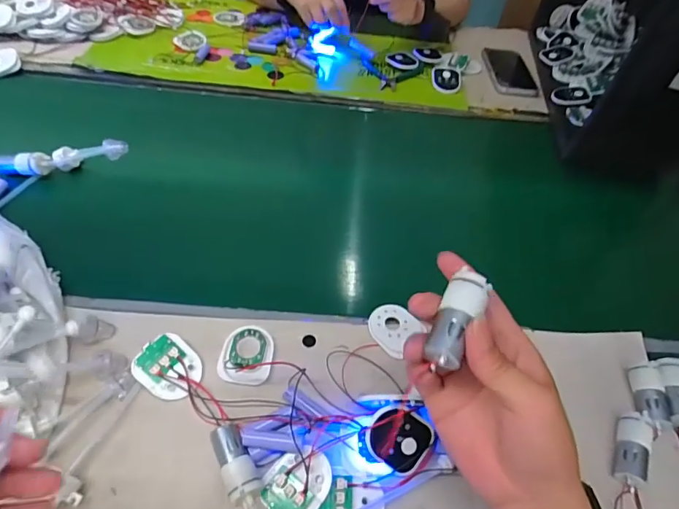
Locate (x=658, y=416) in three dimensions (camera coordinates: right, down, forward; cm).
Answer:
(29.0, 14.7, 40.6)

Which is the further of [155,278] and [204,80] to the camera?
[204,80]

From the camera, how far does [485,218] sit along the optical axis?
870mm

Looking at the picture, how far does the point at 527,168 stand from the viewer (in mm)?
817

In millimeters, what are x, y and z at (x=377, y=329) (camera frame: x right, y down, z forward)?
(39, 77, 453)

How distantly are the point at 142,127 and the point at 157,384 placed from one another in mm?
487

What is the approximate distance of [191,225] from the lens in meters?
0.701

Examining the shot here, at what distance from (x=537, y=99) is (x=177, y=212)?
2.162 feet

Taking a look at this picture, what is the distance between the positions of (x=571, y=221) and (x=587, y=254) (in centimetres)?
6.6

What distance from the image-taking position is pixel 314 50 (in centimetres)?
81.9

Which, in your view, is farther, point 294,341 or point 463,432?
point 294,341

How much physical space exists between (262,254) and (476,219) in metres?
0.423

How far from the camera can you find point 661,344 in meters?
0.505

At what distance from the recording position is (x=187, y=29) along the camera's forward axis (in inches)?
32.58

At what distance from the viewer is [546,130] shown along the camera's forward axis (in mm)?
780

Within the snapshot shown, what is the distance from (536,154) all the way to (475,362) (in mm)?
653

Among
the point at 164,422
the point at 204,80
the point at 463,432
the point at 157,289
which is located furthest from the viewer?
the point at 204,80

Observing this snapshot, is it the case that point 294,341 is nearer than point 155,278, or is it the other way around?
point 294,341

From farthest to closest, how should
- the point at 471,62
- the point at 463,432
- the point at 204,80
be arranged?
the point at 471,62
the point at 204,80
the point at 463,432

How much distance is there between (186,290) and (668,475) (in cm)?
62.1

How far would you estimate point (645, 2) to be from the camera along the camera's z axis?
0.860m

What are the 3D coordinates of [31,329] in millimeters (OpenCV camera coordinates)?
(-277, 67, 401)

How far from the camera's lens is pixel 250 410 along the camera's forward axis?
0.400 meters
